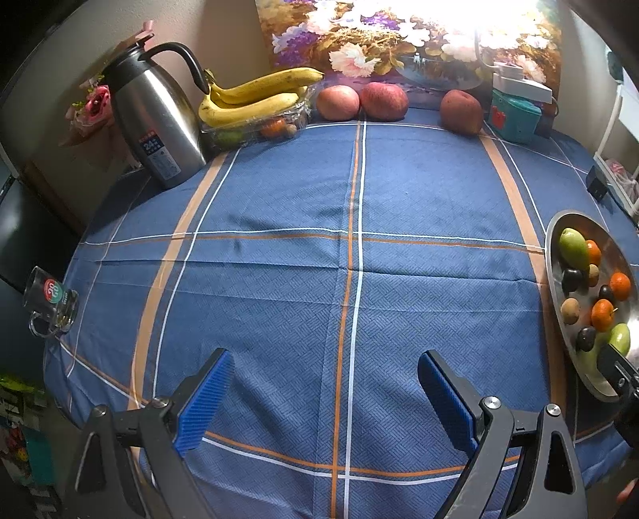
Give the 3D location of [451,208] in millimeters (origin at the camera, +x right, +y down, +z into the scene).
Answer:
(140, -79, 233)

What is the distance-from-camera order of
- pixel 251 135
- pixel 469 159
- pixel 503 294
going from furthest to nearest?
pixel 251 135 → pixel 469 159 → pixel 503 294

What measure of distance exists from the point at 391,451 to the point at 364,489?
38mm

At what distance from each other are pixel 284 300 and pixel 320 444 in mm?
126

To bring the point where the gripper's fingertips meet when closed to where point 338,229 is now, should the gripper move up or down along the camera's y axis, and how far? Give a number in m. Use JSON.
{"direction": "up", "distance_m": 0.086}

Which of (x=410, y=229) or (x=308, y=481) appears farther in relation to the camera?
(x=410, y=229)

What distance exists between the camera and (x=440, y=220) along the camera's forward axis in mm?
228

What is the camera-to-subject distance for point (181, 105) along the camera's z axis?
265 millimetres

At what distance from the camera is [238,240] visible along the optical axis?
0.838 ft

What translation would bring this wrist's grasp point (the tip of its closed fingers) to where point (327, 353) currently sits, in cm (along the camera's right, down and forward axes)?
(0.3, 2.2, 5.8)

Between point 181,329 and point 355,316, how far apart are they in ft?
0.568

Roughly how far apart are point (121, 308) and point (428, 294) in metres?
0.366

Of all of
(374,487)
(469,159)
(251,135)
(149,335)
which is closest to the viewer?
(374,487)

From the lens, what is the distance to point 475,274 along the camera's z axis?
197 mm

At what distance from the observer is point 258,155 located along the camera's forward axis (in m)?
0.329

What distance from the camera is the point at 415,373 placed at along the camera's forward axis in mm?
171

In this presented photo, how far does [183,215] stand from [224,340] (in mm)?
204

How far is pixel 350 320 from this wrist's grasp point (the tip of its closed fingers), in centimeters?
7.1

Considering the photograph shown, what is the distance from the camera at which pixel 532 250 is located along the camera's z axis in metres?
0.196

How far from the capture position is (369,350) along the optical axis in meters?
0.185

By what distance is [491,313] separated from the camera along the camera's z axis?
179mm

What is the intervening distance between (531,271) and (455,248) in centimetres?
9.4

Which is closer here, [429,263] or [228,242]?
[429,263]

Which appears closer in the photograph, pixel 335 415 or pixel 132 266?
pixel 335 415

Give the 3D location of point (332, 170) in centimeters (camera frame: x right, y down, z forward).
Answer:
(1.1, -13.9, 28.4)

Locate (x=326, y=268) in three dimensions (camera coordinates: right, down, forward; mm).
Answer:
(3, -12, 223)

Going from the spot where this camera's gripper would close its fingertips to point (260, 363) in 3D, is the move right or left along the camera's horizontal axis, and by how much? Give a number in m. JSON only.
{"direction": "left", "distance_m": 0.052}
